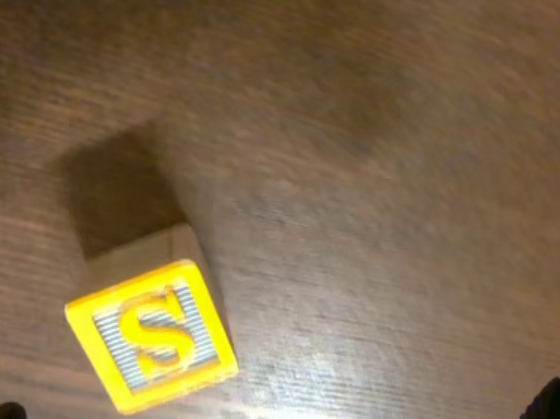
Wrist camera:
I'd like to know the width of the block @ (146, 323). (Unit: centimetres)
3.2
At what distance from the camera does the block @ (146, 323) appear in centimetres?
11.3
